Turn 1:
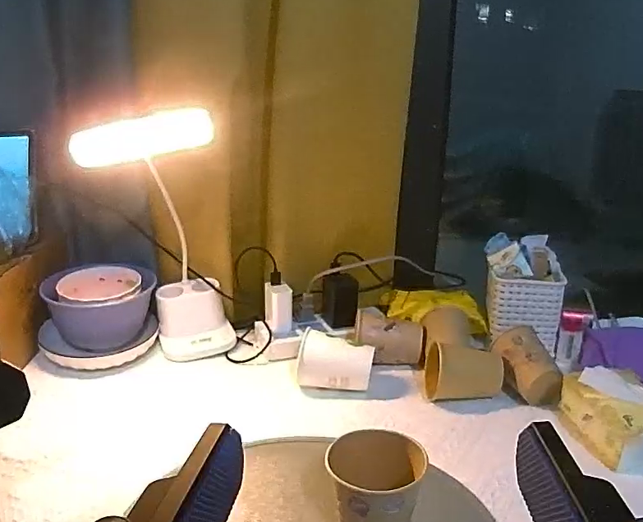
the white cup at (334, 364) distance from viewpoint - 57 cm
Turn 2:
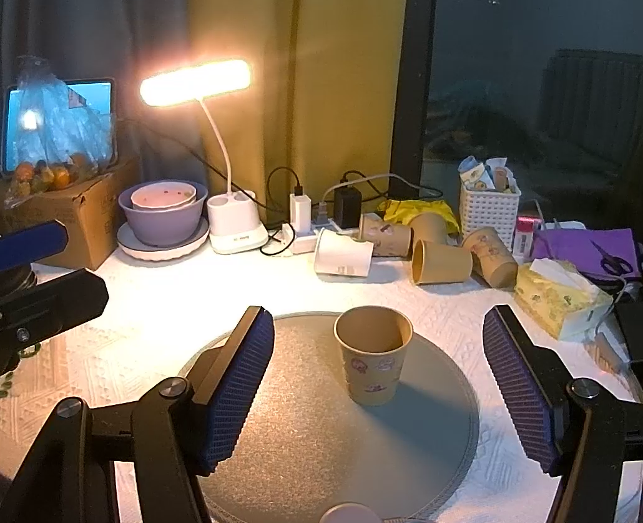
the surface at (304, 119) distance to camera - 64 cm
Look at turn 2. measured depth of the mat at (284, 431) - 35 cm
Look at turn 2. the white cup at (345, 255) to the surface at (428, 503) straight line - 38 cm
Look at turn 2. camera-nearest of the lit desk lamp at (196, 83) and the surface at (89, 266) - the lit desk lamp at (196, 83)
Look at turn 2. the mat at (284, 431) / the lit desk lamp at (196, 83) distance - 44 cm
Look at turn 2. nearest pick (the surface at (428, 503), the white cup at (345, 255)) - the surface at (428, 503)
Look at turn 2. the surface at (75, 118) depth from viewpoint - 57 cm
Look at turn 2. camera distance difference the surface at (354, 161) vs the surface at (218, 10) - 18 cm
